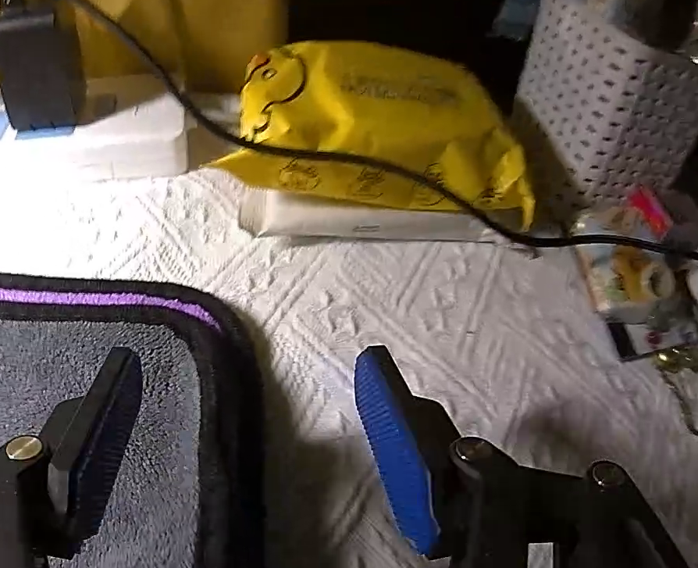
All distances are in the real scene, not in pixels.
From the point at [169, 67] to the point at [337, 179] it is 5.9 inches.
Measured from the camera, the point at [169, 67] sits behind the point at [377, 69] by 1.9 inches.
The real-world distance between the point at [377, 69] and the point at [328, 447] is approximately 6.4 inches.
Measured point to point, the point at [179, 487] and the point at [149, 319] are 2.7 inches apart.
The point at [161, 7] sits 8.7 inches from the camera.
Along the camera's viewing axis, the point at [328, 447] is 6.5 inches out.
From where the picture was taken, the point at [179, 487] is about 5.2 inches away.
